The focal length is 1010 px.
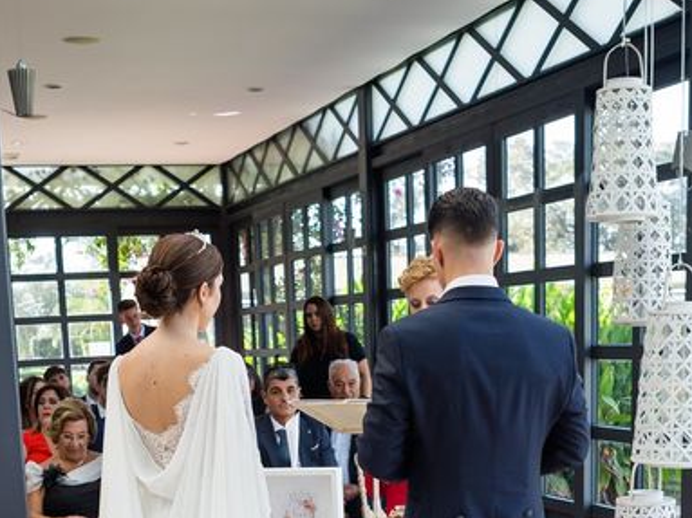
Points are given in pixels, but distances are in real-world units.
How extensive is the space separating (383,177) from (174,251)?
16.3 ft

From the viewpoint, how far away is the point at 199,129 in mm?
8788

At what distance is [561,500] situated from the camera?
17.1ft

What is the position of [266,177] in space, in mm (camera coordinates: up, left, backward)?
(790, 773, -9806)

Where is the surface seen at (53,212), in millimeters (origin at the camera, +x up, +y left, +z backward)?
(487, 3032, -10401)

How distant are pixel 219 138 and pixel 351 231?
2116 millimetres

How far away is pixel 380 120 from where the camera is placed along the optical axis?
7225 mm

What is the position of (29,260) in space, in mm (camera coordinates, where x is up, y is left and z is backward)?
(-18, 3249, -10322)

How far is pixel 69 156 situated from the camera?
9.87 metres

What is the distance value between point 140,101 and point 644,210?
4.86 meters

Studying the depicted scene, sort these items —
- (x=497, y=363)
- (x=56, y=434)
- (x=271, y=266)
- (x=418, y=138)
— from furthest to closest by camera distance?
(x=271, y=266), (x=418, y=138), (x=56, y=434), (x=497, y=363)

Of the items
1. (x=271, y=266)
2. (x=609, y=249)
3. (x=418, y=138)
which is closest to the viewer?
(x=609, y=249)

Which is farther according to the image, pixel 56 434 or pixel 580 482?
pixel 580 482

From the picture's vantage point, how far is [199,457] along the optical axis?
2412mm

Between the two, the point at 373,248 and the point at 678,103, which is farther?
the point at 373,248

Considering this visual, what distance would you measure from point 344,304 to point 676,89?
161 inches

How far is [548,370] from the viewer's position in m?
2.15

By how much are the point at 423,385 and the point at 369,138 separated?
210 inches

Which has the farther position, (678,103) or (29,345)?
(29,345)

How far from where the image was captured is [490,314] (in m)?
2.14

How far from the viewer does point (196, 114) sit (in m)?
8.09

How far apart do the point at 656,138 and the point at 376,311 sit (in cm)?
313

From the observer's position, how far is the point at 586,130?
192 inches
